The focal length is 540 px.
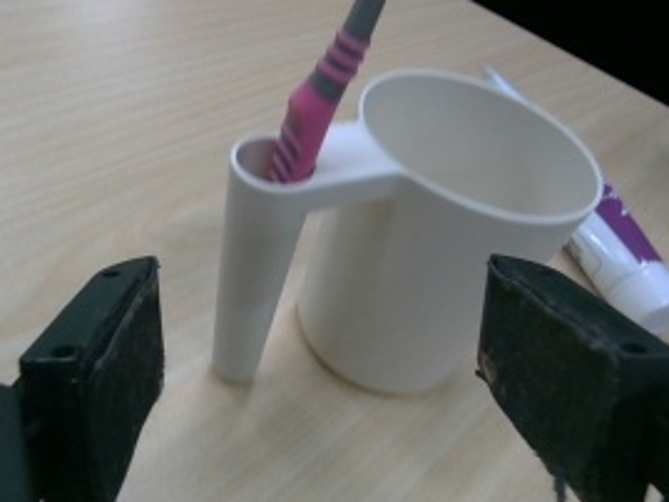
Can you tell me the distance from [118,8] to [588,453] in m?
0.405

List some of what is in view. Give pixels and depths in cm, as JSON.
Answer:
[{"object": "side tube", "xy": [259, 254], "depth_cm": 14.1}]

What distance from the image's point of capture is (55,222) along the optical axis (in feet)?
0.732

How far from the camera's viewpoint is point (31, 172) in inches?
9.43

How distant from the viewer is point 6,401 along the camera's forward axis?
6.2cm

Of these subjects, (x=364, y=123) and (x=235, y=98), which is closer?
(x=364, y=123)

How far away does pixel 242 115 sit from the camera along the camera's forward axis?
31.8 cm

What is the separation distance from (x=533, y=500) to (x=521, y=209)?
0.342 ft

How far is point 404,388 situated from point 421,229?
0.268 ft

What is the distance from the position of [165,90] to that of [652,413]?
304mm

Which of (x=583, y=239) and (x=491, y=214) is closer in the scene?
(x=491, y=214)

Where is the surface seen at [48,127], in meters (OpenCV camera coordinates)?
(-0.147, -0.063, 0.264)

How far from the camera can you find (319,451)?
18.8 centimetres

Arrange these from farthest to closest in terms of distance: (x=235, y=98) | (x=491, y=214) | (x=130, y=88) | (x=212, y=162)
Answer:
(x=235, y=98)
(x=130, y=88)
(x=212, y=162)
(x=491, y=214)

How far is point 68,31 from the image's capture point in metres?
0.333

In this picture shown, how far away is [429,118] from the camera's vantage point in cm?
19.6

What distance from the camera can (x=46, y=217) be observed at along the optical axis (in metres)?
0.224

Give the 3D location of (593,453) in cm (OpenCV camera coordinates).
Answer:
(3.4, 2.7, 7.4)
